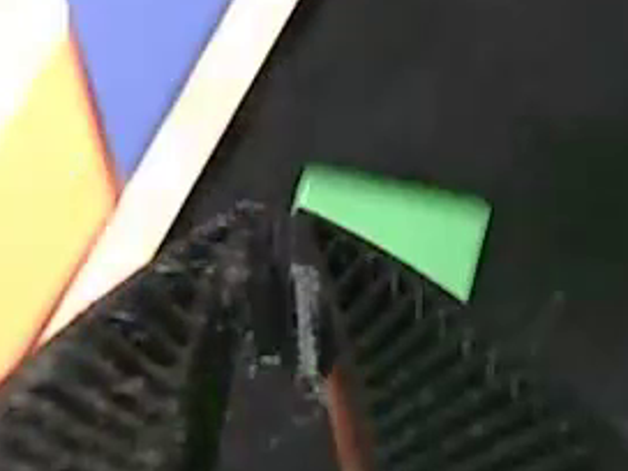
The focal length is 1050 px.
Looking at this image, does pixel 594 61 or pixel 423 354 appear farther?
pixel 594 61

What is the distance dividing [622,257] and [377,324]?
0.386 ft

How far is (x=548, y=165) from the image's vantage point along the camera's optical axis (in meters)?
0.206

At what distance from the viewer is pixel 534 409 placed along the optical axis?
0.096 m

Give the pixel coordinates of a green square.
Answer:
(402, 227)

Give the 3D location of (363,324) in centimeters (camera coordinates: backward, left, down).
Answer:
(-10.9, -0.5, 0.9)

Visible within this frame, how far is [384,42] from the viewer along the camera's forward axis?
19.8 centimetres

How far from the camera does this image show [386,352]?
10.5 cm

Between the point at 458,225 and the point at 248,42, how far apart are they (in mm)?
52

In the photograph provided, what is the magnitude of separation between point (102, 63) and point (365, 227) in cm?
5.7

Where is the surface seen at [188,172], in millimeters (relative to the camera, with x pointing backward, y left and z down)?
(-196, 23, -12)

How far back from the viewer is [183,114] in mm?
193

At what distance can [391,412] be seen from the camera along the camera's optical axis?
0.318 ft

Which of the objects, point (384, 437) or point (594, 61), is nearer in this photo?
point (384, 437)

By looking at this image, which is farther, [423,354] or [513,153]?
[513,153]

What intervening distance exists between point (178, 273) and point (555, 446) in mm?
45

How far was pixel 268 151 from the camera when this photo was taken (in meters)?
0.201

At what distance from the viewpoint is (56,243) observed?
0.648 ft
